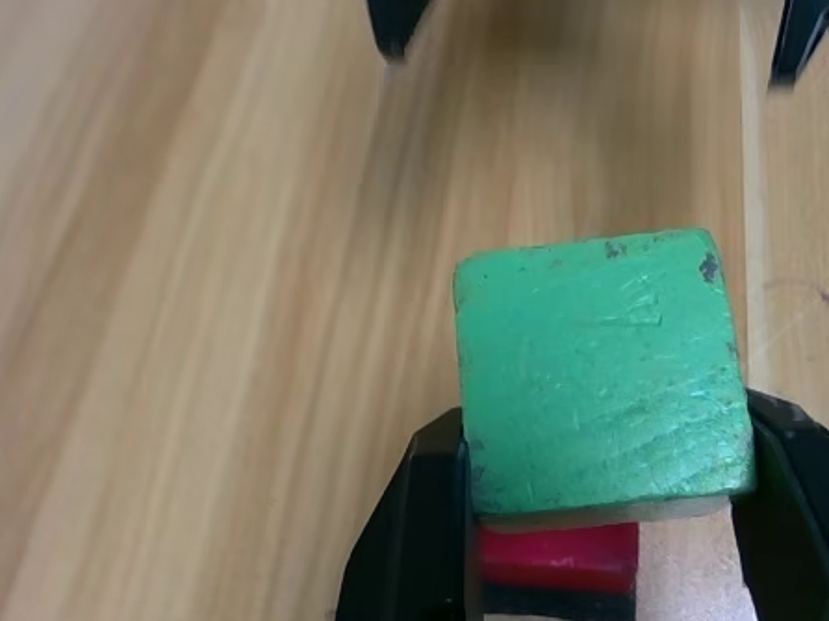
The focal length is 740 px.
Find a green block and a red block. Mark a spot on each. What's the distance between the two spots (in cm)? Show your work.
Green block: pixel (603, 392), depth ≈ 10.6 cm
Red block: pixel (586, 558), depth ≈ 16.7 cm
Gap across the image ≈ 3.8 cm
Depth gap = 16.7 − 10.6 = 6.1 cm
Distance = √(gap across the image² + depth gap²) = √(3.8² + 6.1²) = 7.2 cm
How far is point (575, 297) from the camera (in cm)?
10.9
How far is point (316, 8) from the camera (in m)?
0.296
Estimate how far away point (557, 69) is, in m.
0.278
